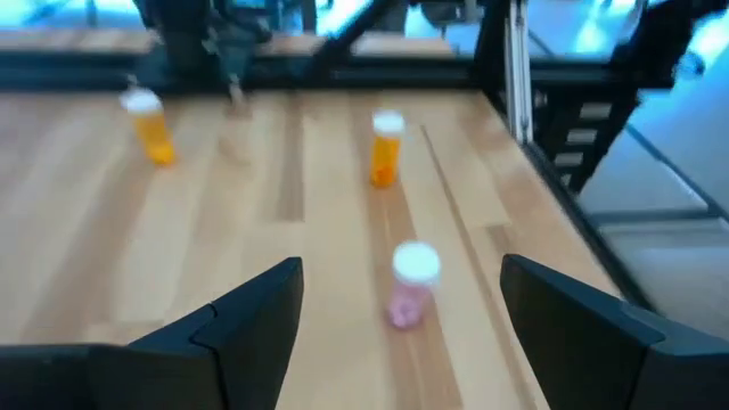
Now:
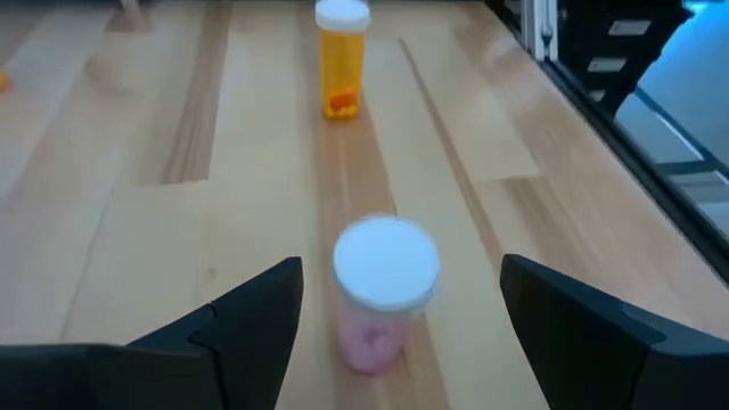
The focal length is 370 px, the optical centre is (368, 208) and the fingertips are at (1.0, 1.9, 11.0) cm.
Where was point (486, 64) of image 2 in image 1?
[482, 144]
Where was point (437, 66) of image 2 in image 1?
[447, 147]
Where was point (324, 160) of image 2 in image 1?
[373, 210]
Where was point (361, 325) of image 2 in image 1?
[400, 300]
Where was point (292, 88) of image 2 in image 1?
[349, 162]
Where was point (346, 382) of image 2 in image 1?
[392, 335]
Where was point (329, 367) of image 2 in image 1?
[382, 327]
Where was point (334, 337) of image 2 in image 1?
[385, 309]
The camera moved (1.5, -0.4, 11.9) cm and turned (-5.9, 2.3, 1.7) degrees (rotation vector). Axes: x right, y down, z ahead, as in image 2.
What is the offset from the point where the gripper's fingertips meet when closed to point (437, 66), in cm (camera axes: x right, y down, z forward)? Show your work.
Match in image 1: (447, 147)
Lens distortion: small
Corrected for the turn = (447, 147) rotated by (5.9, -2.3, -1.7) degrees = (431, 106)
Parallax in y = 106 − 66 = 40 px
Pixels from centre = 106 − 208 = -102 px
Depth = (focal length × move down − pixels from centre × move ahead) ÷ parallax = (370 × (-0.4) − (-102) × 11.9) ÷ 40 = (-148 − (-1213.8)) ÷ 40 = 1065.8 ÷ 40 = 26.6 cm
Right of the camera = (x − centre x) × depth ÷ focal length = (437 − 368) × 26.6 ÷ 370 = 5.0 cm
Down from the camera = (y − centre y) × depth ÷ focal length = (66 − 208) × 26.6 ÷ 370 = -10.2 cm
Offset = (right, down, depth) − fingertips = (5.0, -10.2, 26.6) − (1.0, 1.9, 11.0) = (4.0, -12.1, 15.6) cm
Between the fingers? no
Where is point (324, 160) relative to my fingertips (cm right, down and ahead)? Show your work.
Match in image 1: (373, 210)
Lens distortion: small
Corrected for the turn = (373, 210) rotated by (5.9, -2.3, -1.7) degrees = (358, 172)
Parallax in x = 358 − 324 = 34 px
Pixels from centre = 358 − 368 = -10 px
Depth = (focal length × move right − pixels from centre × move ahead) ÷ parallax = (370 × 1.5 − (-10) × 11.9) ÷ 34 = (555 − (-119)) ÷ 34 = 674 ÷ 34 = 19.8 cm
Right of the camera = (x − centre x) × depth ÷ focal length = (324 − 368) × 19.8 ÷ 370 = -2.4 cm
Down from the camera = (y − centre y) × depth ÷ focal length = (160 − 208) × 19.8 ÷ 370 = -2.6 cm
Offset = (right, down, depth) − fingertips = (-2.4, -2.6, 19.8) − (1.0, 1.9, 11.0) = (-3.4, -4.5, 8.8) cm
Between the fingers? no
